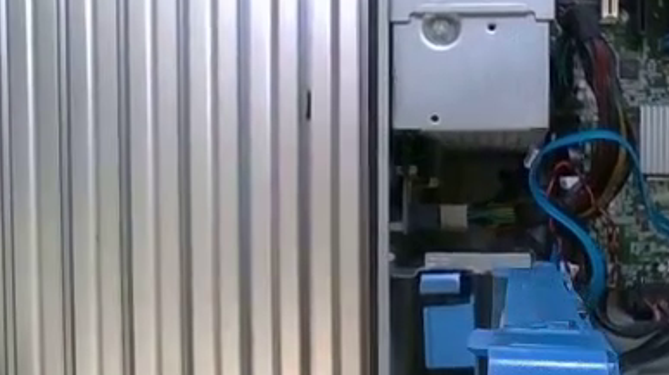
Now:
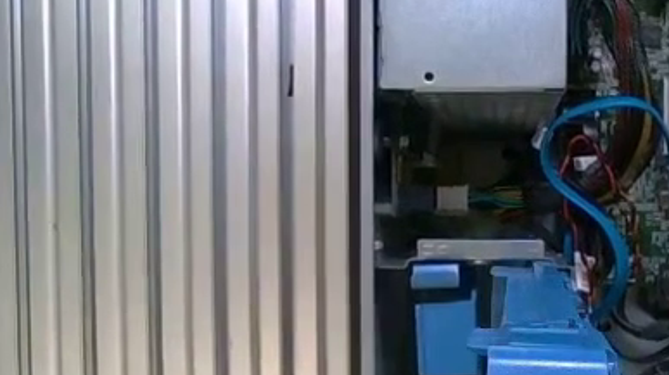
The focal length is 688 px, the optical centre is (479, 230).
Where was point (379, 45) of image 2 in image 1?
[393, 93]
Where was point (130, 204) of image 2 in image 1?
[165, 217]
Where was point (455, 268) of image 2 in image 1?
[457, 277]
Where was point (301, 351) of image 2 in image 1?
[318, 348]
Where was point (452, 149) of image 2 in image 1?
[452, 165]
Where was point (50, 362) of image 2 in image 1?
[93, 357]
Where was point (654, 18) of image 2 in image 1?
[632, 52]
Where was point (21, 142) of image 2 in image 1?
[67, 161]
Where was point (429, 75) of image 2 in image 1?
[435, 117]
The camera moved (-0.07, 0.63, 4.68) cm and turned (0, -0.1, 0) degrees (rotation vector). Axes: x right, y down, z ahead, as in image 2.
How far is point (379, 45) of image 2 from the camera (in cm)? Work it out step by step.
In image 1: (393, 93)
Lens distortion: small
With the camera's turn undone = (393, 93) rotated by (0, 0.1, 0) degrees = (394, 93)
Shift in y = 93 - 45 = 48 px
Pixels from centre = 93 - 230 = -137 px
Depth = (focal length * move down - pixels from centre * move ahead) / shift = (688 * 0.63 - (-137) * 4.68) / 48 = (433.44 - (-641.16)) / 48 = 1074.6 / 48 = 22.4 cm
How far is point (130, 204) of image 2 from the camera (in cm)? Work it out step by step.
In image 1: (165, 217)
Lens distortion: small
With the camera's turn undone = (165, 217) rotated by (0, 0.1, 0) degrees = (166, 217)
Shift in x = 166 - 130 = 36 px
Pixels from centre = 166 - 479 = -313 px
Depth = (focal length * move right - pixels from centre * move ahead) / shift = (688 * (-0.07) - (-313) * 4.68) / 36 = (-48.16 - (-1464.84)) / 36 = 1416.68 / 36 = 39.4 cm
